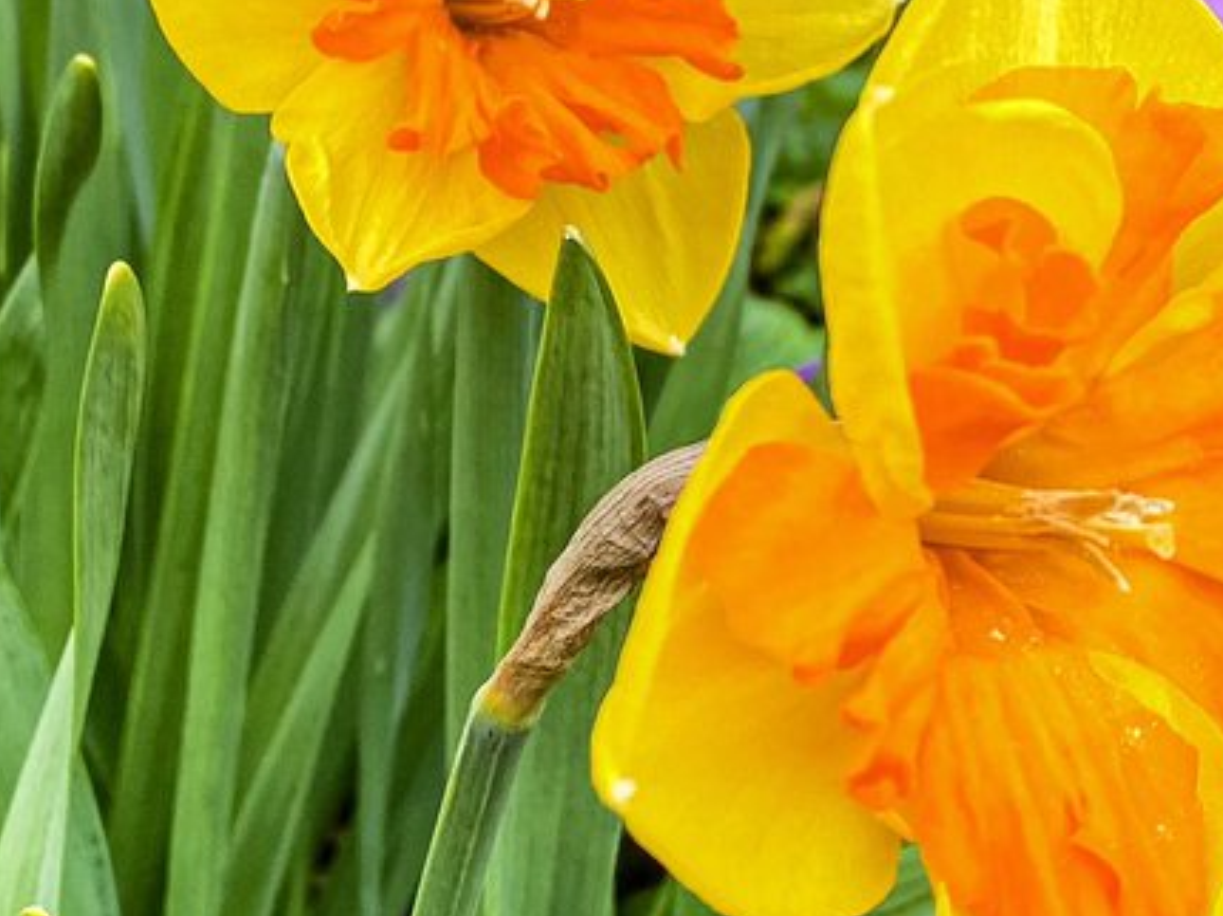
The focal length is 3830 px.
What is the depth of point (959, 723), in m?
0.286
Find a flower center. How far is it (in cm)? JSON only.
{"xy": [1050, 524], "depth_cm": 29.6}
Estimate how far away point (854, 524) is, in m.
0.280
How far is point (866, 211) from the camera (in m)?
0.276
